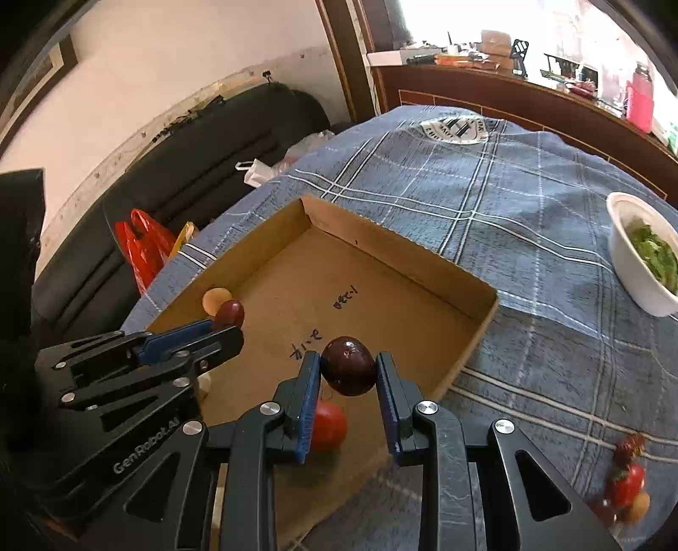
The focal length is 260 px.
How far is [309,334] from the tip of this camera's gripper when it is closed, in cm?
6.8

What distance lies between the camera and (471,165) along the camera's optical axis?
0.926ft

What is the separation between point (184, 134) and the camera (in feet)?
2.510

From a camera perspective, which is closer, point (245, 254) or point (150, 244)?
point (245, 254)

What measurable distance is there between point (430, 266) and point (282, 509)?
0.190m

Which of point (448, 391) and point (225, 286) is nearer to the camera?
point (448, 391)

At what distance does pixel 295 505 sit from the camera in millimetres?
119

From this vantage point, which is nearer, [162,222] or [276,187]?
[276,187]

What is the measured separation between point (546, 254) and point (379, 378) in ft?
0.634

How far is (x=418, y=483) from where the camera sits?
0.383 feet

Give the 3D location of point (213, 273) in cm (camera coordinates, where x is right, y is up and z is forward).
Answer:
(-12.2, 1.7, 22.0)

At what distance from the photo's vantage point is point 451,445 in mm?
60

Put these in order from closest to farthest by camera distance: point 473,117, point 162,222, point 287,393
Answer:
1. point 287,393
2. point 473,117
3. point 162,222

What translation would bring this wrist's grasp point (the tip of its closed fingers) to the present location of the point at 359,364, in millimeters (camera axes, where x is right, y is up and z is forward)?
(5, 5, -19)

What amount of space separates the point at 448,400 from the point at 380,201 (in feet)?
0.689

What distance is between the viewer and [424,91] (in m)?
0.667

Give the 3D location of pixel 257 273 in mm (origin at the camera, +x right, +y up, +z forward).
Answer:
(-86, 18, 245)

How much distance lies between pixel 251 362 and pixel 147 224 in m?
0.875

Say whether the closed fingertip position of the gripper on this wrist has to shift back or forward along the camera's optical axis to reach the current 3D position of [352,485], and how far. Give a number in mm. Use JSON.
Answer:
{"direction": "back", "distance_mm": 31}

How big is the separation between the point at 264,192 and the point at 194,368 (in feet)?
0.883

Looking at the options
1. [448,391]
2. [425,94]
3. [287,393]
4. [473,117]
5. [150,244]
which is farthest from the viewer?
[150,244]

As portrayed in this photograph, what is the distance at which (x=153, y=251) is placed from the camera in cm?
76.2

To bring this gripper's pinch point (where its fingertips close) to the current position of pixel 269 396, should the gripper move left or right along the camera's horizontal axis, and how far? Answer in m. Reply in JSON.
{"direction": "left", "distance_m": 0.054}

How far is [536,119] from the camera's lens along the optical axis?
421 millimetres

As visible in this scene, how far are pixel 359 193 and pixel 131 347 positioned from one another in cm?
26.7

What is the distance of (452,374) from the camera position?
11.8cm

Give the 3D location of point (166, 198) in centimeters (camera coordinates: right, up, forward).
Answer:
(-69.6, 36.6, 79.7)
